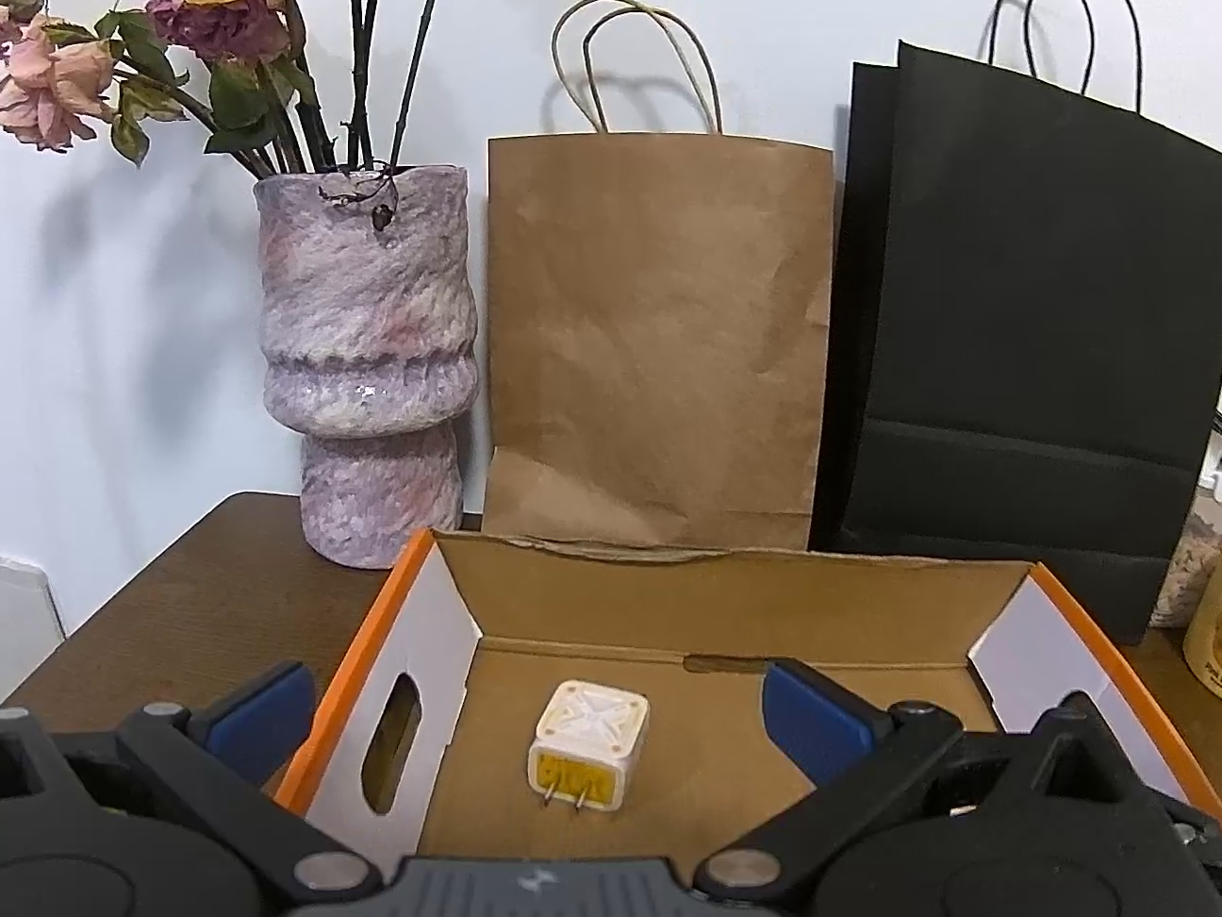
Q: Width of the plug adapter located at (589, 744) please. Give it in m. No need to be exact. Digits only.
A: 0.04
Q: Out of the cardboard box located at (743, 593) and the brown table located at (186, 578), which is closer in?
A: cardboard box
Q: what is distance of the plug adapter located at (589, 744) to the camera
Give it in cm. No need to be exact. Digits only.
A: 27
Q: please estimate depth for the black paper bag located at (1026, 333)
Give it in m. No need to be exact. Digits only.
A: 0.31
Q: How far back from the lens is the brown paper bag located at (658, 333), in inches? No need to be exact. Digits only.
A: 16
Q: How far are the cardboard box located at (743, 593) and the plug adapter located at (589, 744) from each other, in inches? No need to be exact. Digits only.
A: 5
